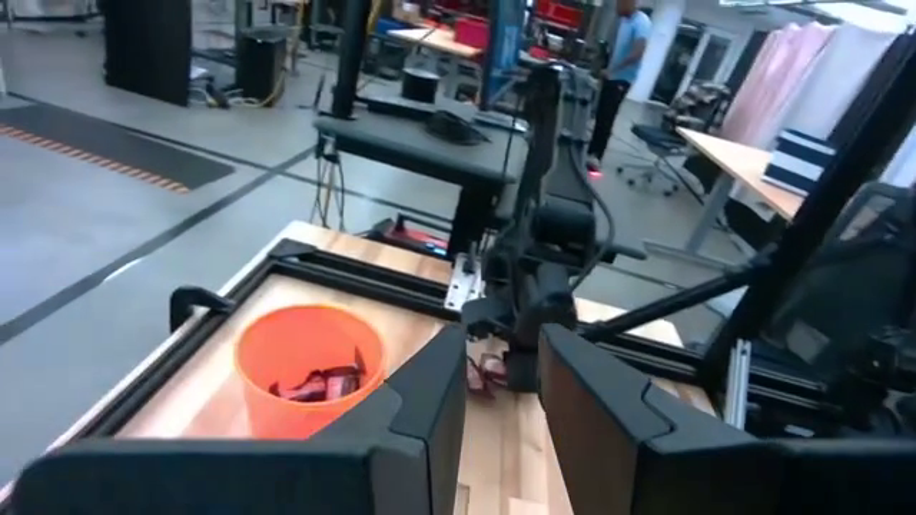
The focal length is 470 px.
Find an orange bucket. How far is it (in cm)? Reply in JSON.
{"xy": [304, 338], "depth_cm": 52.8}
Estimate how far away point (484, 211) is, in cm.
103.7
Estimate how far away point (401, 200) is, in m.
3.163
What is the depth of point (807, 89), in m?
3.377
